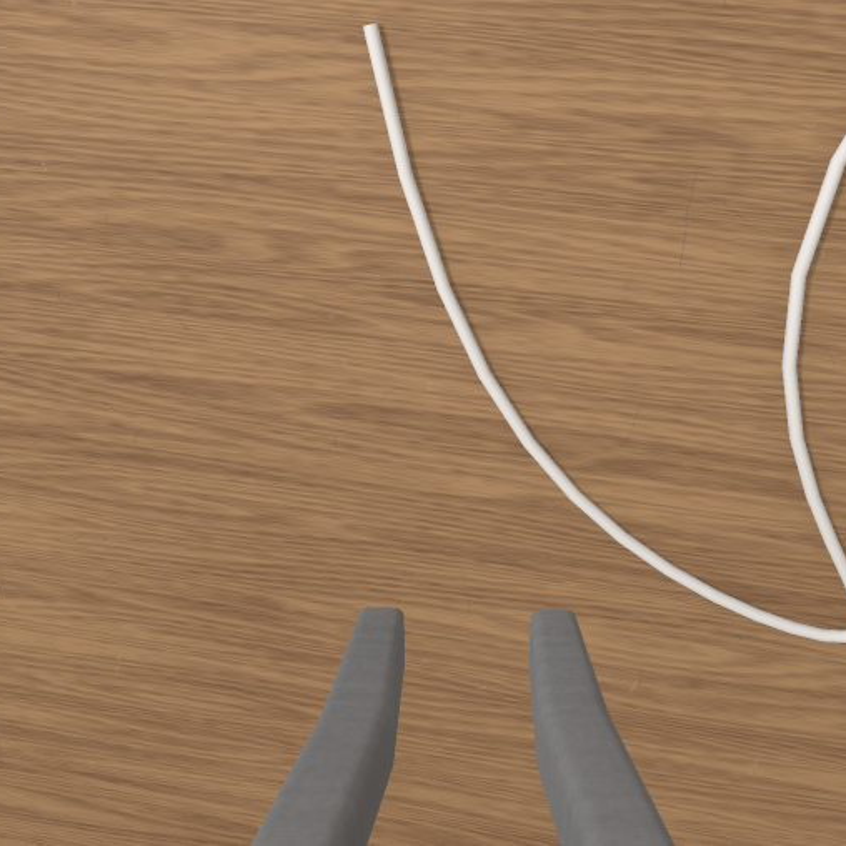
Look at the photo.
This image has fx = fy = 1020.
alignment move for the point at (200, 663)?
A) 0.117 meters left, then 0.189 meters up
B) 0.117 meters right, then 0.189 meters up
C) 0.117 meters right, then 0.189 meters down
D) 0.117 meters left, then 0.189 meters down
D
What's the horizontal offset of the point at (745, 841) from the tool tip in this view?
A) 0.116 meters left
B) 0.116 meters right
B
What is the lateral distance, with direction, from the gripper tips to the point at (342, 12)?
A) 0.043 meters left
B) 0.043 meters right
A
The point at (342, 12): still ahead of the fingertips after they advance 0.5 meters in the direction they face?
A) Yes
B) No
B
